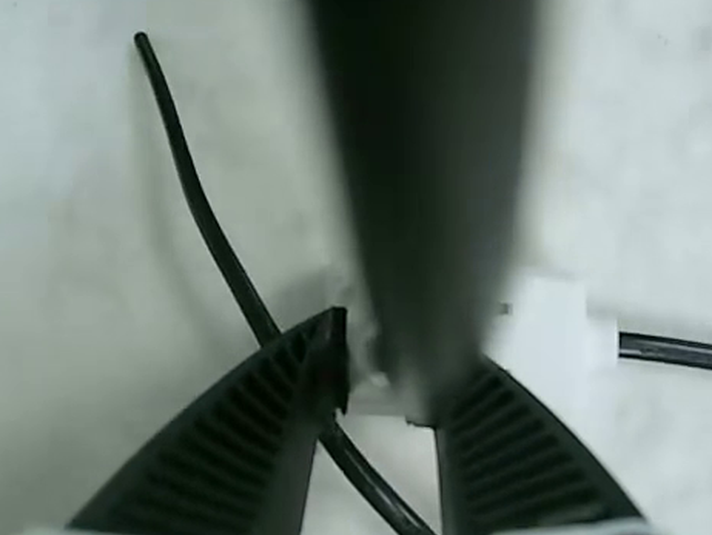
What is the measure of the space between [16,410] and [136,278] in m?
0.038

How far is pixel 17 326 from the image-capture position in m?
0.160

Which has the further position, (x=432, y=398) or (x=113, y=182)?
(x=113, y=182)

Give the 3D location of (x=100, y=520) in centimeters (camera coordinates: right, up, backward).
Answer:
(-3.0, -2.9, -8.4)

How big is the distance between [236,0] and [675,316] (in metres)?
0.120

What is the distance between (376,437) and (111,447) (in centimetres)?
5.7

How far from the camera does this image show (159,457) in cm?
9.5

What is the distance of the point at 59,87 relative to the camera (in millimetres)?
164

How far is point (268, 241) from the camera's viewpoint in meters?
0.156

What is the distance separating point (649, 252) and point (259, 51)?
0.318 ft

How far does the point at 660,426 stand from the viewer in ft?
0.475

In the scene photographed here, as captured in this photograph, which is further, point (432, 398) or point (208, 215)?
point (208, 215)

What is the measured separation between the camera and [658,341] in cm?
14.5

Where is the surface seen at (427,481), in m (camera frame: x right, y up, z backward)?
(0.015, -0.045, -0.148)

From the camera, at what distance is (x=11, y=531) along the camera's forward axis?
15.6 centimetres

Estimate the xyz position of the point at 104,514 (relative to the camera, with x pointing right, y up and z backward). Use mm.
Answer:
(-29, -29, -85)

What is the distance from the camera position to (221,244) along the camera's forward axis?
157mm

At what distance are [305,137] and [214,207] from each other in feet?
0.084

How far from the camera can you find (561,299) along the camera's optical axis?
0.143 m

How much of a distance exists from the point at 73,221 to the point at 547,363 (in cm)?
10.8

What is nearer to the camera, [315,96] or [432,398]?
[432,398]
